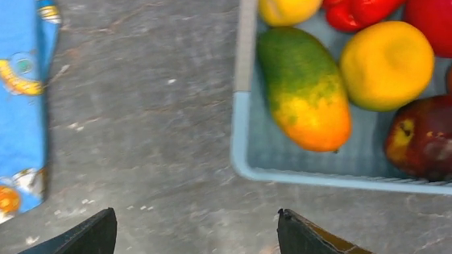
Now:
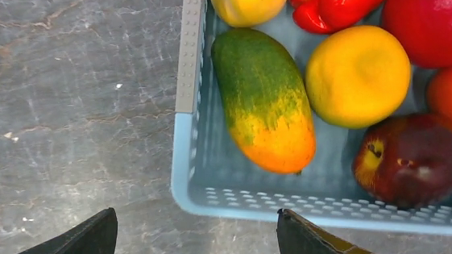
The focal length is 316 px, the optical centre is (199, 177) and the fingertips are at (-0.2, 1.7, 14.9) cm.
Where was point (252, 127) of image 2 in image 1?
[296, 108]
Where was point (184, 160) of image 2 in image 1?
[242, 132]
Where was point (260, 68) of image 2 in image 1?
[302, 57]
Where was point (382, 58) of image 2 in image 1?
[409, 47]
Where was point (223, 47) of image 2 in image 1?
[268, 42]
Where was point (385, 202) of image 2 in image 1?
[416, 176]
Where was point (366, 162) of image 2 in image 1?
[397, 140]
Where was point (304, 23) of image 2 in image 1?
[336, 22]
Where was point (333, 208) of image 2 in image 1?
[368, 181]
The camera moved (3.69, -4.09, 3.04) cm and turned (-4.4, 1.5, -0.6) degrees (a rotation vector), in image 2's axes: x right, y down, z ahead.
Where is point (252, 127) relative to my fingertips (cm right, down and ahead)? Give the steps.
In image 1: (296, 108)
Lens distortion: small
With the camera's turn undone = (296, 108) rotated by (4.4, -1.5, 0.6) degrees = (290, 84)
Shift in y = 84 - 127 = -43 px
Pixels from centre = 84 - 177 = -93 px
Depth = (focal length * move down - pixels from centre * move ahead) / shift = (316 * (-4.09) - (-93) * 3.04) / (-43) = (-1292.44 - (-282.72)) / (-43) = -1009.72 / (-43) = 23.5 cm
Right of the camera = (x - centre x) * depth / focal length = (252 - 199) * 23.5 / 316 = 3.9 cm
Down from the camera = (y - centre y) * depth / focal length = (127 - 177) * 23.5 / 316 = -3.7 cm
From the fingertips = (right, down, depth) - fingertips = (3.9, -3.7, 23.5) - (-0.2, 1.7, 14.9) = (4.1, -5.4, 8.6) cm
Is that point where the fingertips would close? no
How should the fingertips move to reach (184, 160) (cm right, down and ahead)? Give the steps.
In image 1: (242, 132)
Lens distortion: small
With the camera's turn undone = (242, 132) rotated by (4.4, -1.5, 0.6) degrees = (235, 108)
Shift in y = 108 - 160 = -52 px
Pixels from centre = 108 - 177 = -69 px
Depth = (focal length * move down - pixels from centre * move ahead) / shift = (316 * (-4.09) - (-69) * 3.04) / (-52) = (-1292.44 - (-209.76)) / (-52) = -1082.68 / (-52) = 20.8 cm
Right of the camera = (x - centre x) * depth / focal length = (184 - 199) * 20.8 / 316 = -1.0 cm
Down from the camera = (y - centre y) * depth / focal length = (160 - 177) * 20.8 / 316 = -1.1 cm
From the fingertips = (right, down, depth) - fingertips = (-1.0, -1.1, 20.8) - (-0.2, 1.7, 14.9) = (-0.8, -2.8, 5.9) cm
Is that point where the fingertips would close? no
